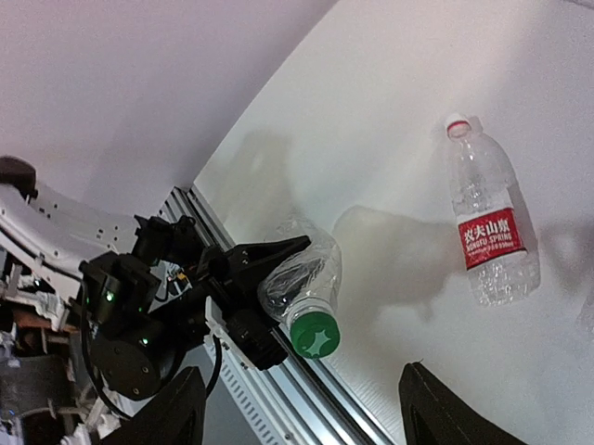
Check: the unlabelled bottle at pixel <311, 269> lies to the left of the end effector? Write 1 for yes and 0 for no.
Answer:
0
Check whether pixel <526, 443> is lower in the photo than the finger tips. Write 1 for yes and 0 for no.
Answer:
1
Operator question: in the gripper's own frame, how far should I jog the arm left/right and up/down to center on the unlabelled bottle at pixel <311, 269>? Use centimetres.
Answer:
right: 1.1, down: 6.2
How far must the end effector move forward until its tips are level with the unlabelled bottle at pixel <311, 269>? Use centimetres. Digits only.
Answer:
16.3
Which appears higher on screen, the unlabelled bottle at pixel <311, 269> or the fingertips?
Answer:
the unlabelled bottle at pixel <311, 269>
